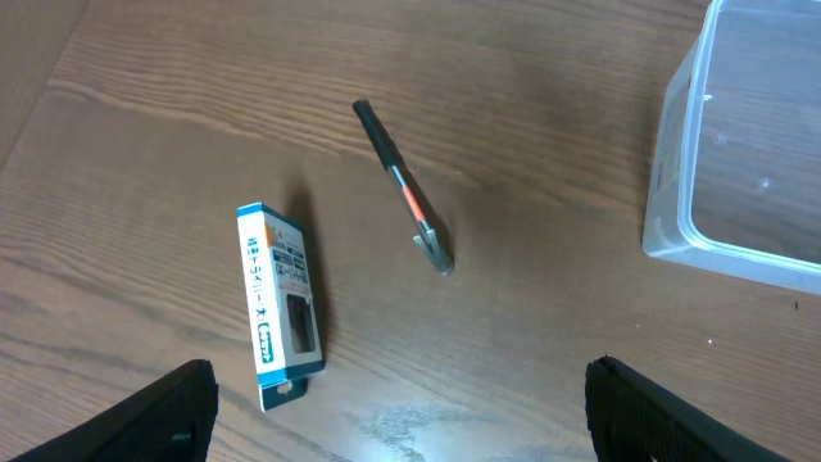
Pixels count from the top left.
Query: Where would you grab the container seen at 734,200, its left or right side, to pull it out toward the nearest side edge of the image?
Result: Right
Query: Would shoving the blue-and-white box seen at 275,267 rightward bring it closer to the middle of the picture?
Result: Yes
